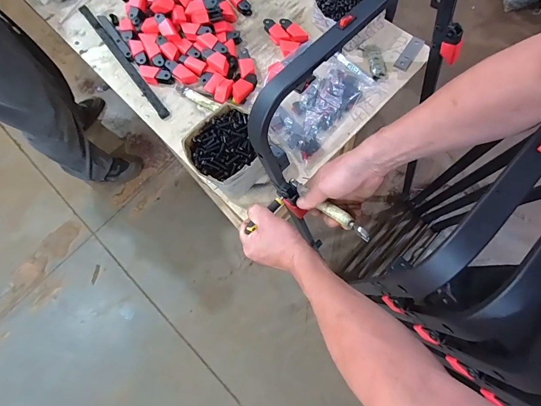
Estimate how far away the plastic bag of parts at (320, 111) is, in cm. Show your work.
Opposite edges: (354, 63), (286, 156)
True size ≈ 25.6 cm
Size in the image = √((354 − 286)² + (156 − 63)²) = 115 px
Focal length ≈ 330 px
Depth = focal length × true size / size in the image = 330 × 25.6 / 115 = 73.5 cm
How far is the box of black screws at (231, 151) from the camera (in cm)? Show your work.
Opposite edges: (205, 118), (248, 192)
True size ≈ 17.3 cm
Size in the image = √((248 − 205)² + (192 − 118)²) = 86 px
Depth = focal length × true size / size in the image = 330 × 17.3 / 86 = 66.4 cm
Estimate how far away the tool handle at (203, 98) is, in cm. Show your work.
Opposite edges: (177, 85), (216, 110)
True size ≈ 11.1 cm
Size in the image = √((216 − 177)² + (110 − 85)²) = 46 px
Depth = focal length × true size / size in the image = 330 × 11.1 / 46 = 79.6 cm
